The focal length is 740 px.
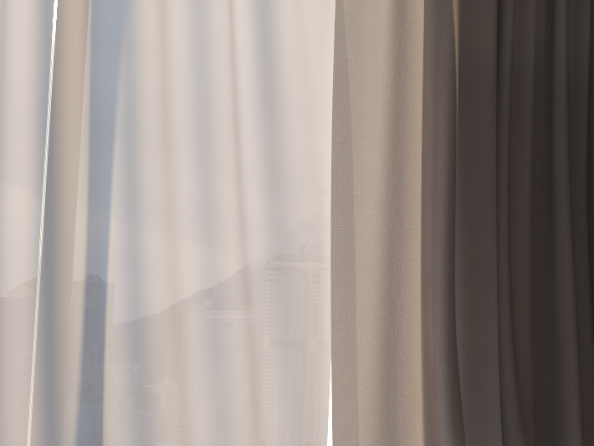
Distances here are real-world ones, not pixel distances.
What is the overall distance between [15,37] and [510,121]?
4.23ft

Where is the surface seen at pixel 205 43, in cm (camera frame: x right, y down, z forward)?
(-21, -42, 174)

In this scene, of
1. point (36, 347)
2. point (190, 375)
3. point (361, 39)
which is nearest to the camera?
point (36, 347)

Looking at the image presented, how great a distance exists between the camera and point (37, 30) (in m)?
1.64

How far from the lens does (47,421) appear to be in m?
1.58

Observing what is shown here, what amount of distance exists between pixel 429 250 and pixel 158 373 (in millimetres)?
752

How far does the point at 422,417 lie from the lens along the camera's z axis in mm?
1897

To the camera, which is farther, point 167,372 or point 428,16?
point 428,16

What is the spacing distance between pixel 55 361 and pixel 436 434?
3.12 ft

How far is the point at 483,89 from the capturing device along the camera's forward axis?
1.98m

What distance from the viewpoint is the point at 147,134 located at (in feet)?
5.45

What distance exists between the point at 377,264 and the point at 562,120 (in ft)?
2.28

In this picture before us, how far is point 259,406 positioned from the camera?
70.2 inches

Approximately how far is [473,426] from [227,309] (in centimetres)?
72

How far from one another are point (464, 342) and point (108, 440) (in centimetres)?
92

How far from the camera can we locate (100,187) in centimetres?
167

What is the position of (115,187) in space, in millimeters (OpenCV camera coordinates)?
(-404, -78, 1689)

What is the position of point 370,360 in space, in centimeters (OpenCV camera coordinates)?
(19, 35, 186)

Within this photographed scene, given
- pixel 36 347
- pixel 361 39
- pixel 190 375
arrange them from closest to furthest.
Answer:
pixel 36 347
pixel 190 375
pixel 361 39

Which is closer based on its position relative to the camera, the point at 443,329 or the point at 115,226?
the point at 115,226

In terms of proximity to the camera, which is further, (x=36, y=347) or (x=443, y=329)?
(x=443, y=329)

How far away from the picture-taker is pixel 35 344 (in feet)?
5.27

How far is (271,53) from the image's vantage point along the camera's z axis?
1.82 meters
